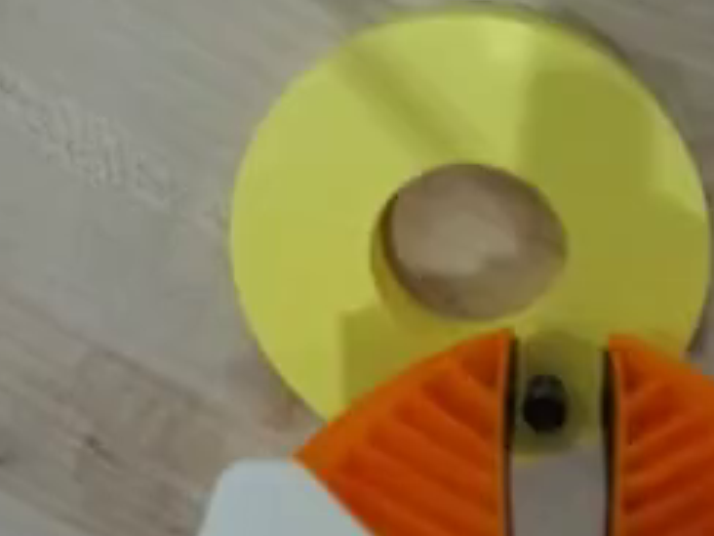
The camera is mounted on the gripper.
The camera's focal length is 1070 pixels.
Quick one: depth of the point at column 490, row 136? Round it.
19 centimetres
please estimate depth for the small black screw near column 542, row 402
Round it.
20 centimetres
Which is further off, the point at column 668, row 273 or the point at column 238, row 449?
the point at column 238, row 449
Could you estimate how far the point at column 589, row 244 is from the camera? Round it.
19 centimetres
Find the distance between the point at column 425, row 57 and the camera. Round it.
18 centimetres
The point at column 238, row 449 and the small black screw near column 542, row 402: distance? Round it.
7 centimetres
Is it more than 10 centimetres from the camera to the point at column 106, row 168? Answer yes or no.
yes
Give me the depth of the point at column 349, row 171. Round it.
19 centimetres
